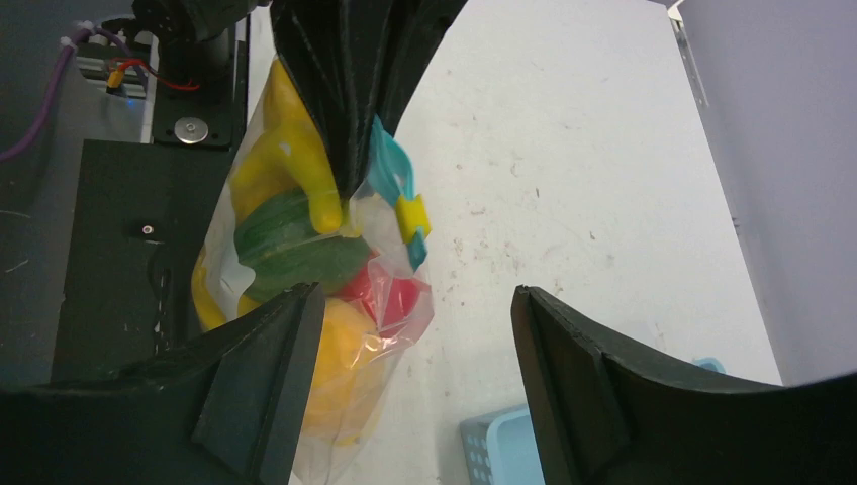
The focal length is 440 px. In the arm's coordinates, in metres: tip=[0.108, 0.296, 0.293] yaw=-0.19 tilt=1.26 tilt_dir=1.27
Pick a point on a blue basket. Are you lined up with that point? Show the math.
Blue basket: at (515, 465)
Where the gripper would land if lowered straight down: (318, 367)
Gap right in the image: about 0.204 m
Gap up in the image: about -0.089 m
Image right, in the arm's axes = (cos(yaw), sin(yaw)) = (cos(-0.19), sin(-0.19)) = (0.982, -0.189)
Image up, in the arm's axes = (-sin(yaw), cos(yaw)) = (0.189, 0.982)
Move = gap right * image right + gap up * image up = 0.204 * (0.982, -0.189) + (-0.089) * (0.189, 0.982) = (0.184, -0.126) m
Target = tip + move = (0.108, 0.296) + (0.184, -0.126) = (0.292, 0.170) m
Distance to move = sqrt(0.184^2 + (-0.126)^2) = 0.223 m
Lined up (within 0.02 m)? 0.223 >= 0.02, so no
